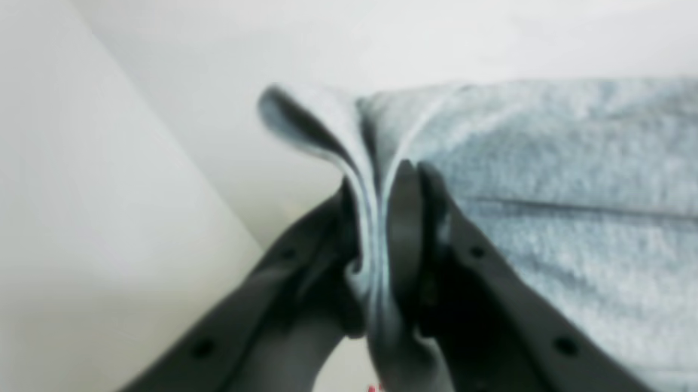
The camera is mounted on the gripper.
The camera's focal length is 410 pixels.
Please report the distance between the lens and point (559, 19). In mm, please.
399 mm

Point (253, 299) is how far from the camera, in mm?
74 mm

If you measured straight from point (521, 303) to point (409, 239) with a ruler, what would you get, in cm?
3.2 cm

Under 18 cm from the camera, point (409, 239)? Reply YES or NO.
YES

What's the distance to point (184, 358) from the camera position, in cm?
6.2 cm

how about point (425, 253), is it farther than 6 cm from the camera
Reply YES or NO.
YES

